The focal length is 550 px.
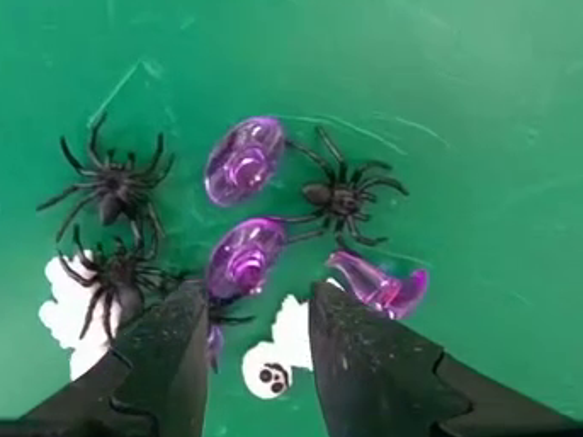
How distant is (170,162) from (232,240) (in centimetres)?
2.5

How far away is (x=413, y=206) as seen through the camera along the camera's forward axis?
148 millimetres

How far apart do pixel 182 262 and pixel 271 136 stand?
0.04 m

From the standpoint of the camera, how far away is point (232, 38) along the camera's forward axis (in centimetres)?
12.7

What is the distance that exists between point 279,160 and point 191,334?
6.6 cm

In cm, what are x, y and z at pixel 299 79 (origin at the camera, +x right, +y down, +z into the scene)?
(0.2, -3.3, 13.2)

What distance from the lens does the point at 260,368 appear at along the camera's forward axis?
143 millimetres

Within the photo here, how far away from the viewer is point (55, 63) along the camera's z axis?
0.12 metres

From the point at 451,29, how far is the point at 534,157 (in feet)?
0.13

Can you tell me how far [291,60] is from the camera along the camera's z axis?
0.13 m

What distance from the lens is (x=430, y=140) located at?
14.3 cm

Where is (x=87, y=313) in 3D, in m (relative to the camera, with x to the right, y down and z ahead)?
(-0.049, 0.023, 0.126)

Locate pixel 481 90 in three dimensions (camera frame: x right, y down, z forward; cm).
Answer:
(4.6, -3.1, 14.2)

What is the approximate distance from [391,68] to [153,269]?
7.6 cm

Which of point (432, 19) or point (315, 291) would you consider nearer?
point (315, 291)

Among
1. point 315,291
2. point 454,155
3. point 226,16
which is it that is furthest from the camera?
point 454,155

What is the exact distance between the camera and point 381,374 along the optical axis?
0.244 ft

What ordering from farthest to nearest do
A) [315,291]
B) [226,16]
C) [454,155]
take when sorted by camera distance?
[454,155]
[226,16]
[315,291]

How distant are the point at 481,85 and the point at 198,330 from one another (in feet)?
0.32

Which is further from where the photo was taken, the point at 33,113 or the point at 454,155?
the point at 454,155

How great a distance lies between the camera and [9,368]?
139 millimetres

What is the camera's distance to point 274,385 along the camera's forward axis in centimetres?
14.4

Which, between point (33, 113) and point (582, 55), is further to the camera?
point (582, 55)
